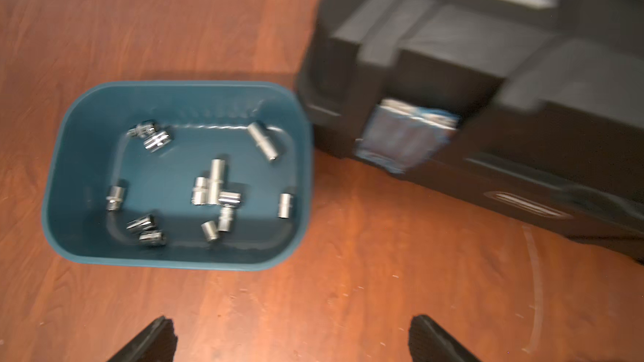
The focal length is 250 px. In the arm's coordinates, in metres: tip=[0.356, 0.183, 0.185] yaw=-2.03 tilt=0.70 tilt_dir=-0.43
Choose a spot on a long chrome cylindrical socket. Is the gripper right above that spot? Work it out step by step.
Long chrome cylindrical socket: pixel (264, 143)
Going straight down, the gripper lands at: (301, 284)
Offset right in the image ≈ -0.043 m
Offset up in the image ≈ 0.145 m
Image right, in the arm's axes = (cos(yaw), sin(yaw)) = (cos(-2.03), sin(-2.03)) = (-0.443, -0.896)
Image up, in the arm's axes = (-sin(yaw), cos(yaw)) = (0.896, -0.443)
Move = offset right × image right + offset up × image up = -0.043 × (-0.443, -0.896) + 0.145 × (0.896, -0.443) = (0.149, -0.026) m
Goal = tip + move = (0.356, 0.183) + (0.149, -0.026) = (0.505, 0.157) m
Distance to move = √(0.149² + (-0.026)²) = 0.151 m
Lined up (within 0.02 m)? 0.151 ≥ 0.02, so no
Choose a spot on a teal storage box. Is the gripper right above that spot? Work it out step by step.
Teal storage box: pixel (205, 112)
Going straight down, the gripper lands at: (301, 284)
Offset right in the image ≈ -0.110 m
Offset up in the image ≈ 0.178 m
Image right, in the arm's axes = (cos(yaw), sin(yaw)) = (cos(-2.03), sin(-2.03)) = (-0.443, -0.896)
Image up, in the arm's axes = (-sin(yaw), cos(yaw)) = (0.896, -0.443)
Move = offset right × image right + offset up × image up = -0.110 × (-0.443, -0.896) + 0.178 × (0.896, -0.443) = (0.208, 0.020) m
Goal = tip + move = (0.356, 0.183) + (0.208, 0.020) = (0.564, 0.203) m
Distance to move = √(0.208² + 0.020²) = 0.209 m
Lined up (within 0.02 m)? 0.209 ≥ 0.02, so no
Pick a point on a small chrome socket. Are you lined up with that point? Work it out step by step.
Small chrome socket: pixel (200, 182)
Going straight down, the gripper lands at: (301, 284)
Offset right in the image ≈ -0.112 m
Offset up in the image ≈ 0.102 m
Image right, in the arm's axes = (cos(yaw), sin(yaw)) = (cos(-2.03), sin(-2.03)) = (-0.443, -0.896)
Image up, in the arm's axes = (-sin(yaw), cos(yaw)) = (0.896, -0.443)
Move = offset right × image right + offset up × image up = -0.112 × (-0.443, -0.896) + 0.102 × (0.896, -0.443) = (0.141, 0.055) m
Goal = tip + move = (0.356, 0.183) + (0.141, 0.055) = (0.497, 0.238) m
Distance to move = √(0.141² + 0.055²) = 0.151 m
Lined up (within 0.02 m)? 0.151 ≥ 0.02, so no
